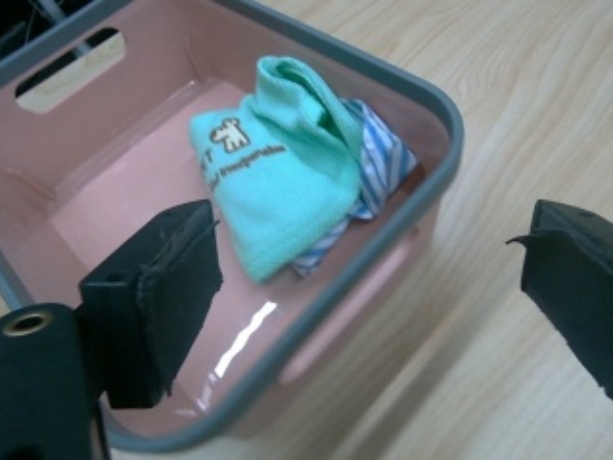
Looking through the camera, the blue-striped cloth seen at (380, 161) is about 22.8cm away.
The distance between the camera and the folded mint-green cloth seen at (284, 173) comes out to 24.0cm.
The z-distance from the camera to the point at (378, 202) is 23.6cm.
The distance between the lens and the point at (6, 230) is 24.5cm.
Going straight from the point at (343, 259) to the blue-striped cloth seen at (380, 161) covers 6.2cm.
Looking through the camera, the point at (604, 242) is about 7.4cm away.
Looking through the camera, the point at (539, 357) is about 20.3cm away.
